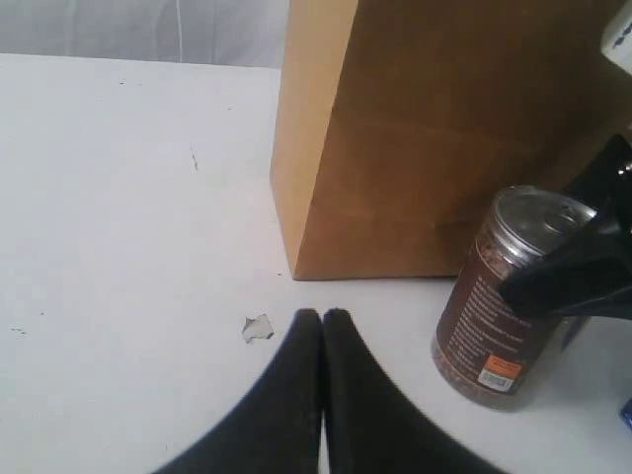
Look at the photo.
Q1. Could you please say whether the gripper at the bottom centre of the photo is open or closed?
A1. It looks closed

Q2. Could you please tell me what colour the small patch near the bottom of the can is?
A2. Orange

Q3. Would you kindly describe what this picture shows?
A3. A black gripper points over a white surface with a large brown box on it, while another black gripper finger at the right reaches across a dark reddish-brown can.

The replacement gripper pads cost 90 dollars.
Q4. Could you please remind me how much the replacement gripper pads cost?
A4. 90 dollars

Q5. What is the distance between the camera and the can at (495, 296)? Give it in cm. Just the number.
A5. 26.2

